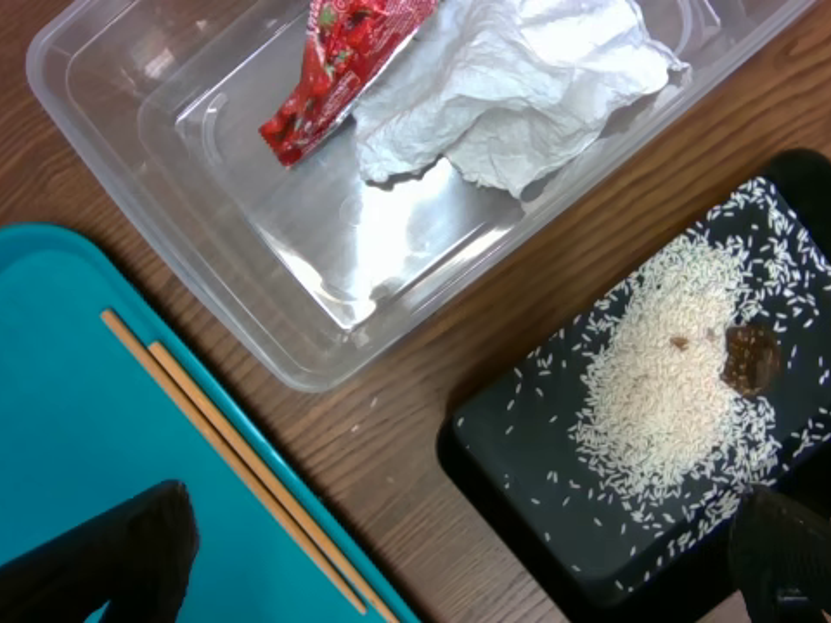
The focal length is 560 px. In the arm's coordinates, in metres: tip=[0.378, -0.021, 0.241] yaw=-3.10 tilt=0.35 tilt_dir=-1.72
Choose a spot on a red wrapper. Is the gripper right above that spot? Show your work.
Red wrapper: pixel (359, 28)
Where the gripper would land: (434, 331)
Gap right in the picture ≈ -0.040 m
Gap up in the picture ≈ 0.161 m
Picture right, in the arm's axes = (cos(yaw), sin(yaw)) = (cos(-3.10), sin(-3.10)) = (-0.999, -0.042)
Picture up, in the arm's axes = (-sin(yaw), cos(yaw)) = (0.042, -0.999)
Move = gap right × picture right + gap up × picture up = -0.040 × (-0.999, -0.042) + 0.161 × (0.042, -0.999) = (0.047, -0.159) m
Target = tip + move = (0.378, -0.021) + (0.047, -0.159) = (0.425, -0.180) m
Distance to move = √(0.047² + (-0.159)²) = 0.166 m
Lined up (within 0.02 m)? 0.166 ≥ 0.02, so no
